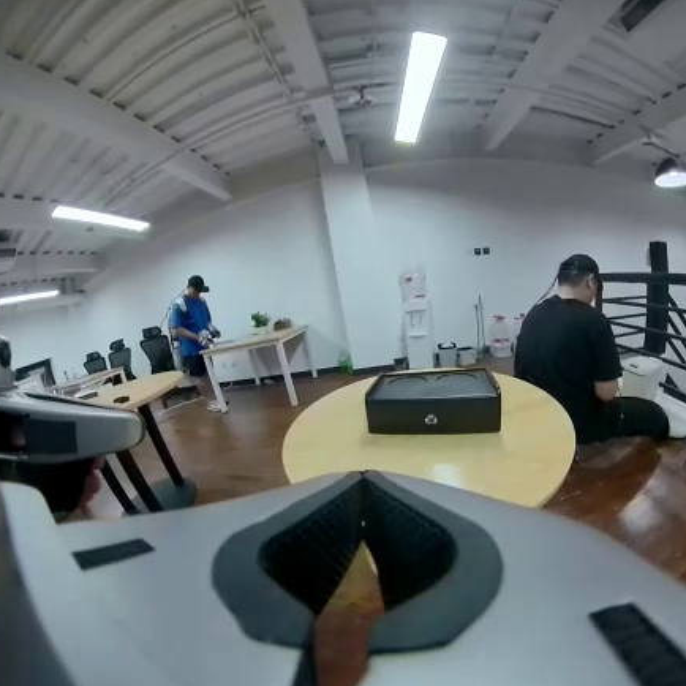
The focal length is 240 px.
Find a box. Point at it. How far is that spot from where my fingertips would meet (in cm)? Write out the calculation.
Where the fingertips would meet: at (345, 468), depth: about 10.7 cm
Box: at (435, 402), depth: about 38.9 cm
Forward = object depth - fingertip depth = 38.9 - 10.7 = 28.2 cm
Right of the fingertips: about 13.4 cm
Down from the fingertips: about 2.5 cm
Total distance = sqrt(forward^2 + right^2 + down^2) = sqrt(28.2^2 + 13.4^2 + 2.5^2) = 31.3 cm
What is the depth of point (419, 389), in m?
0.430
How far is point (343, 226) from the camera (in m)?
2.539
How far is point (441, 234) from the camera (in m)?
2.573
